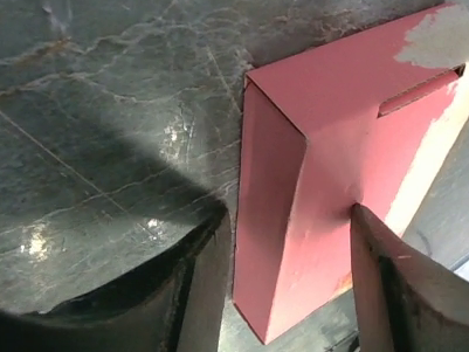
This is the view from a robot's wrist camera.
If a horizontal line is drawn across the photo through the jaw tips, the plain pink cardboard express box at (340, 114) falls above it.
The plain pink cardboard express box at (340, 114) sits 5 cm from the gripper's fingertips.
